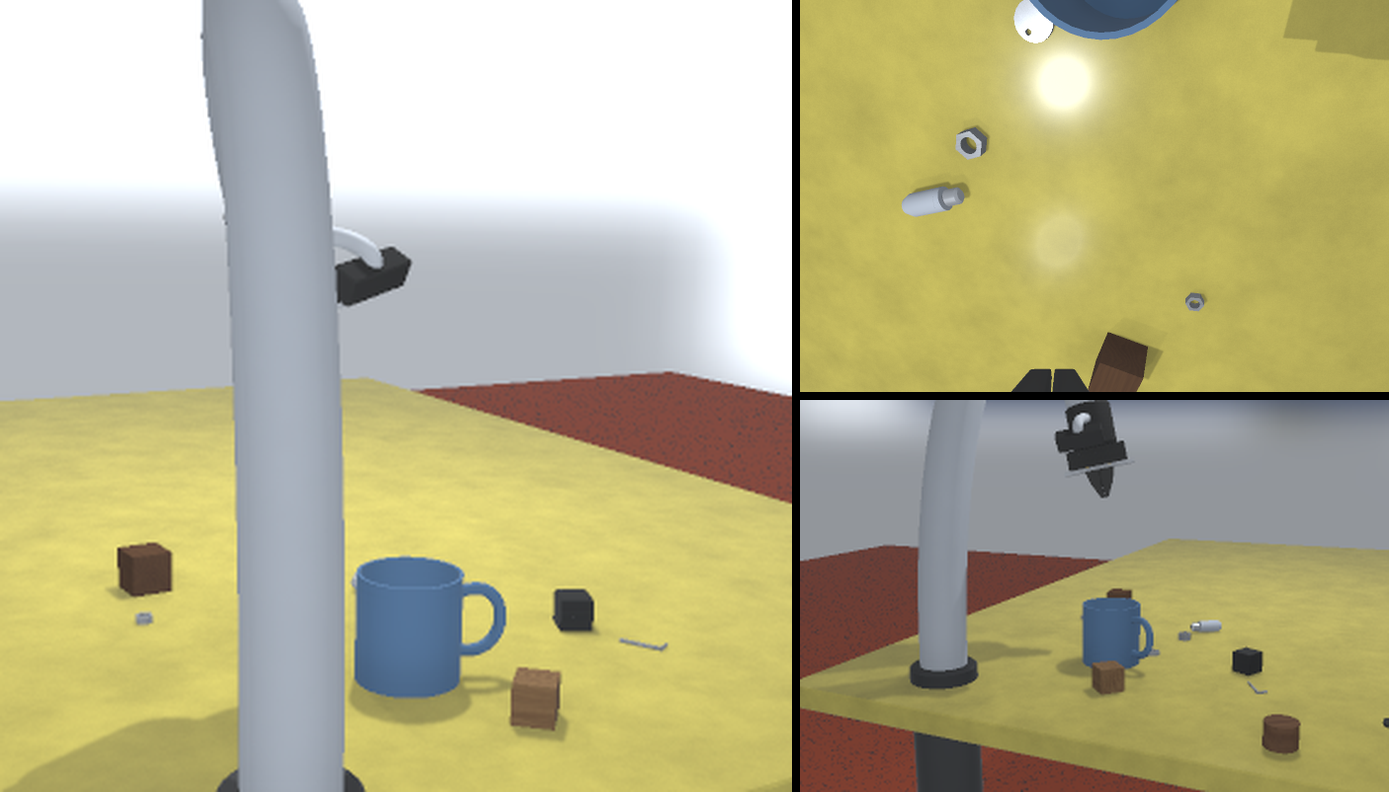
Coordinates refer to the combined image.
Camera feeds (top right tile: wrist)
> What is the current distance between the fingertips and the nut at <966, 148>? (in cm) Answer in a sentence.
Measured from the fingertips, the nut at <966, 148> is 25.9 cm away.
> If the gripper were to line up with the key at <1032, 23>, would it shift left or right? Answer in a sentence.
In this image, the key at <1032, 23> sits on the gripper's left.
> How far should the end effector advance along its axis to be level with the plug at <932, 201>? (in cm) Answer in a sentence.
Only counting the approach direction, the plug at <932, 201> is forward of the fingertip plane by 22.8 cm.
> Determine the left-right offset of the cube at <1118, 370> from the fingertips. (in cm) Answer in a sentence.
Measured left/right from the fingertips, the cube at <1118, 370> sits 3.0 cm to the right.
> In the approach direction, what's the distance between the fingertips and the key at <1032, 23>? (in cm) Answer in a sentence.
Looking down the gripper's axis, the fingertips are behind the key at <1032, 23> by 23.9 cm.
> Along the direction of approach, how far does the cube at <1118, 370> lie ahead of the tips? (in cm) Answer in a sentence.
For the fingertips to be even with the cube at <1118, 370>, the arm must advance 16.5 cm.
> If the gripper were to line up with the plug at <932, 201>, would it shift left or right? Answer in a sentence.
To bring the tool in line with the plug at <932, 201>, nudge it left.
